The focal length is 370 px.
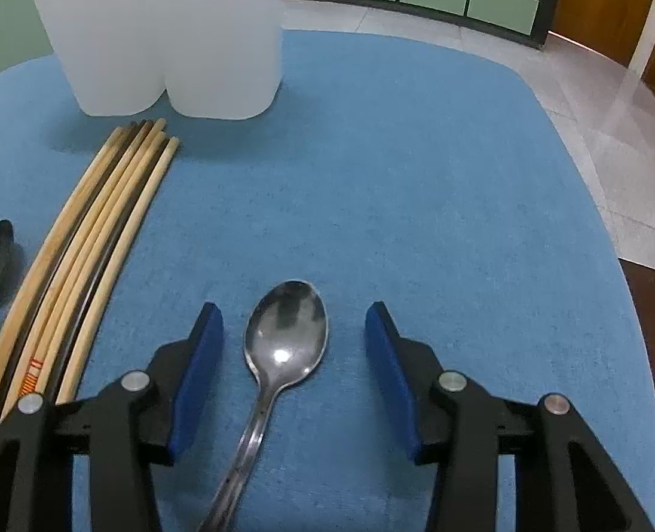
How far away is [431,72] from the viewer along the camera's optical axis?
0.233 meters

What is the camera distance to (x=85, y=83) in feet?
0.555

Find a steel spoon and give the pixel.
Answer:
(286, 333)

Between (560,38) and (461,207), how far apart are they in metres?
2.504

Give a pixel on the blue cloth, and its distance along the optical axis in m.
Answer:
(412, 161), 0.180 m

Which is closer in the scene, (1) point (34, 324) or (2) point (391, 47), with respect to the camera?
(1) point (34, 324)

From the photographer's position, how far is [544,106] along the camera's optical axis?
114.0 centimetres

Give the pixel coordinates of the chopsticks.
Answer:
(95, 238)

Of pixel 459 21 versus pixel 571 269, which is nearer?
pixel 571 269

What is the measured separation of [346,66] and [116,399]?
0.241 meters

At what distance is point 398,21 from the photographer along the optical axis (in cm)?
144.6

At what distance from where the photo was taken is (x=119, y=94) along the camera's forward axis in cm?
17.8

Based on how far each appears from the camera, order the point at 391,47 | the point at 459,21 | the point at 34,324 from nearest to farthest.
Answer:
the point at 34,324 < the point at 391,47 < the point at 459,21

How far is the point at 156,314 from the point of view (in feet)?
0.424

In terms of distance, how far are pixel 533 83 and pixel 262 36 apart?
1.552m

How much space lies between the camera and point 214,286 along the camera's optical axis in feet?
0.450

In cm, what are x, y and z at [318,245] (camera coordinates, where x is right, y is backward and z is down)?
(-0.4, -15.0, -0.8)

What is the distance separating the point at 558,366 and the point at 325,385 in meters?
0.096

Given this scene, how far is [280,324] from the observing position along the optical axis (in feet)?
0.400

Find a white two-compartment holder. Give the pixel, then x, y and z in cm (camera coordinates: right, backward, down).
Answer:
(173, 10), at (-7.2, -13.1, -12.0)

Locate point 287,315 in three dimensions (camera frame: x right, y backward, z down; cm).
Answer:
(-1.3, -12.4, 1.7)
